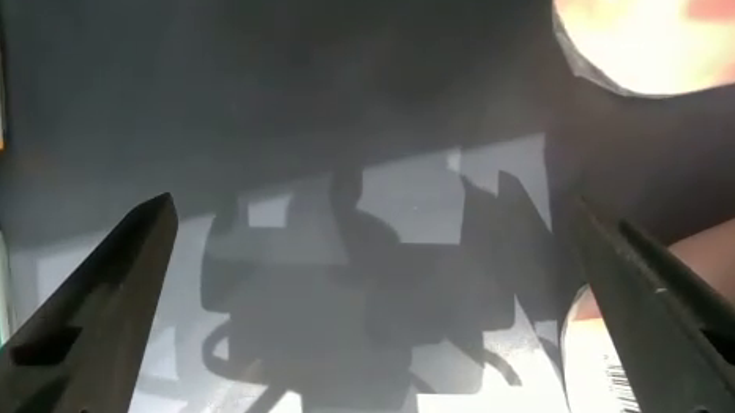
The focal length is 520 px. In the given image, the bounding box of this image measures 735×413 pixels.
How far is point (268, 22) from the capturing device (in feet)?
0.78

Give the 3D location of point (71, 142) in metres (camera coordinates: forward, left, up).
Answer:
(0.226, 0.132, 0.028)

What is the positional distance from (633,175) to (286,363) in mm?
156

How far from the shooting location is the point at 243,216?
21.6 cm

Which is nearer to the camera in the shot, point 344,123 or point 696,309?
point 696,309

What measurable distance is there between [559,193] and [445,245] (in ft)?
0.16

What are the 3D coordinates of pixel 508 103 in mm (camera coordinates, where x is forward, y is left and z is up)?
(225, -59, 43)

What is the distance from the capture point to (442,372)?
0.20 meters

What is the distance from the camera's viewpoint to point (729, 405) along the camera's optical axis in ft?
0.26

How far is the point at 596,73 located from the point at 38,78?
9.52 inches

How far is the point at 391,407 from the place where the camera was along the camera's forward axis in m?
0.19

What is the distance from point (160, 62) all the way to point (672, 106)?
218 mm

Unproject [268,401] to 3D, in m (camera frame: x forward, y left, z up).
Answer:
(0.196, 0.038, -0.075)

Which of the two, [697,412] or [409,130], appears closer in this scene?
[697,412]

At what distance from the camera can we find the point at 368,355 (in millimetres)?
200

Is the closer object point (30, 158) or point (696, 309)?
point (696, 309)

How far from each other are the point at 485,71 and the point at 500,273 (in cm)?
8.7

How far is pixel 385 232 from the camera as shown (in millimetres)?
213

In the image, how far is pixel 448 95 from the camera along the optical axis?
227mm

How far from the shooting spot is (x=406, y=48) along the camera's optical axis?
0.766 feet

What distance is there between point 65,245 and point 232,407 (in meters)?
0.10
